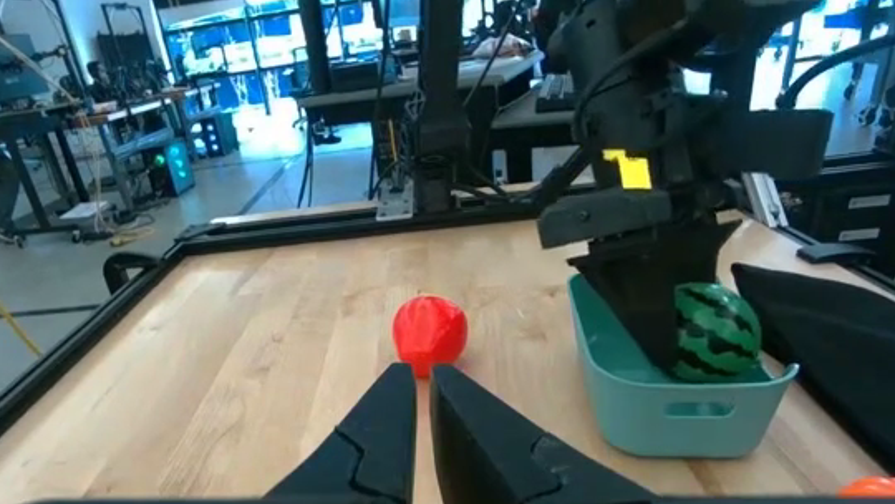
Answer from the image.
### From the camera's view, is it false that the ball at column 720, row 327 is to the left of the gripper?
yes

### Claim one: the ball sits left of the red fruit at column 431, row 319. Claim two: the ball sits right of the red fruit at column 431, row 319. Which claim is true, the second claim or the first claim?
the second claim

